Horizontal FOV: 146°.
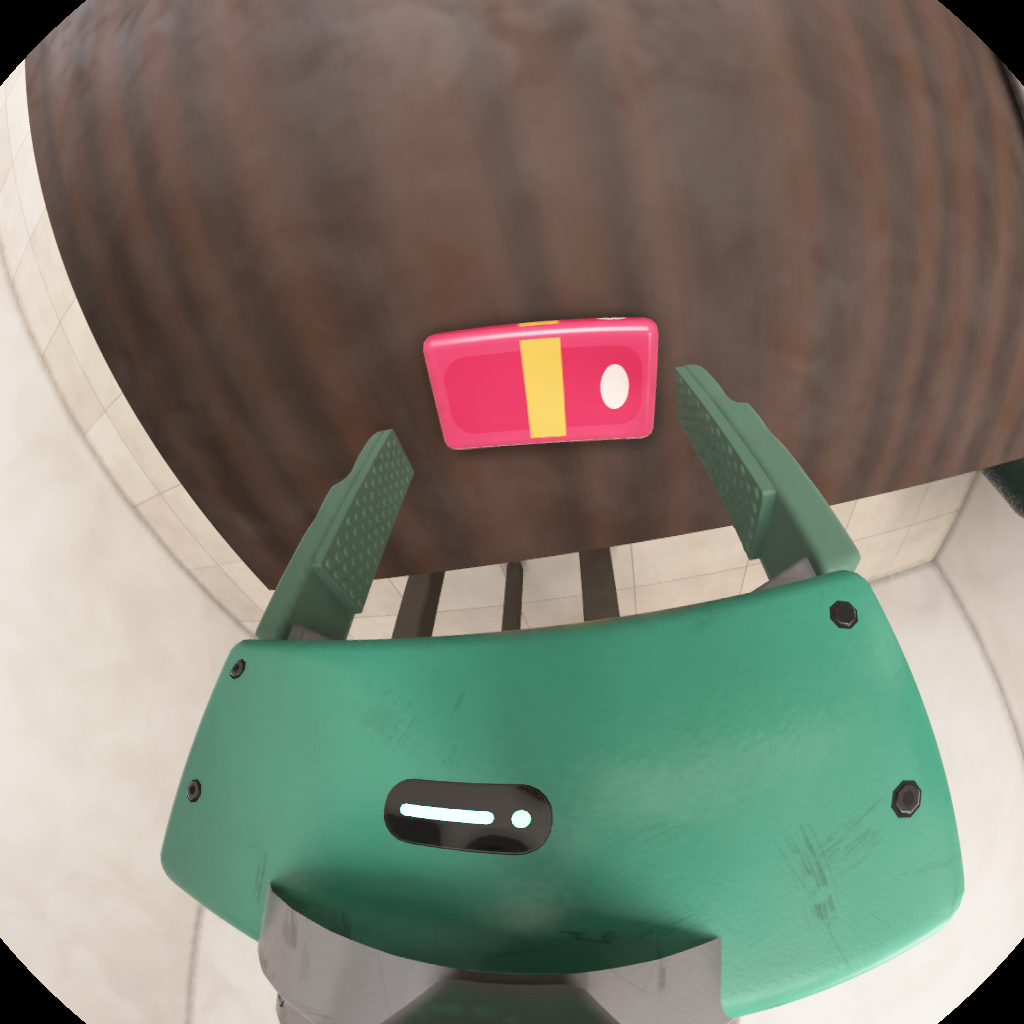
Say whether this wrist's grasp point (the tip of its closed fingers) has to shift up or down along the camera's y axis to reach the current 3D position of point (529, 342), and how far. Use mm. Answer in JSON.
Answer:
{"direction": "up", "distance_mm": 31}

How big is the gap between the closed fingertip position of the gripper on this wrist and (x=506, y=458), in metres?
0.053

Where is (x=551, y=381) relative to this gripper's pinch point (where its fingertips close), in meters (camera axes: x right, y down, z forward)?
(0.008, -0.019, 0.011)

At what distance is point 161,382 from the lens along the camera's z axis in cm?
16.4

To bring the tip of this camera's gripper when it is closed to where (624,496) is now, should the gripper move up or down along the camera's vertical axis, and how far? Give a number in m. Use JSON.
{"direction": "down", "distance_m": 0.025}

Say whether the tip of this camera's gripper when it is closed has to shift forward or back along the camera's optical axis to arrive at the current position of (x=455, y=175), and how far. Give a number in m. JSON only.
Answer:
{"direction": "back", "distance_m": 0.033}

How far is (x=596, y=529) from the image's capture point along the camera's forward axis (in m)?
0.222

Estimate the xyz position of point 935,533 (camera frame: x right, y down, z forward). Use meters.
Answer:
(2.047, 0.104, 1.159)

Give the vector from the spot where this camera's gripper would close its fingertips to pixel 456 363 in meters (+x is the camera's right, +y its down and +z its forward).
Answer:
(-0.030, -0.026, 0.008)

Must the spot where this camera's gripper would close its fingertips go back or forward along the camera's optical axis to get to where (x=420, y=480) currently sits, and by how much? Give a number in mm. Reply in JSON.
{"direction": "forward", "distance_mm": 63}

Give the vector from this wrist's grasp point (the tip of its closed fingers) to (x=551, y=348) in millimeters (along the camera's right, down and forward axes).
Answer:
(7, -30, 2)

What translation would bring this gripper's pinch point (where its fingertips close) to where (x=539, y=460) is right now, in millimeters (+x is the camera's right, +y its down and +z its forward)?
(5, 8, 51)

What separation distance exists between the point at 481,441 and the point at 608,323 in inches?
2.91

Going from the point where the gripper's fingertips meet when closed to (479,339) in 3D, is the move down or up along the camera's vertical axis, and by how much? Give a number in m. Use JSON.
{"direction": "up", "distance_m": 0.033}

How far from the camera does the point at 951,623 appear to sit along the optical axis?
101.9 centimetres

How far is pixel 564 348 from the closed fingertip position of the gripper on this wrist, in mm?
32

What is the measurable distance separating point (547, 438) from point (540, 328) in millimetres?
49

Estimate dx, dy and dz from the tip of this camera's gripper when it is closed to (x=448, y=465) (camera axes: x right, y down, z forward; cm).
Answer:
(-4.0, 1.0, 5.6)

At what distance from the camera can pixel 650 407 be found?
6.23 inches

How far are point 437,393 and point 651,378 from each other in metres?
0.088
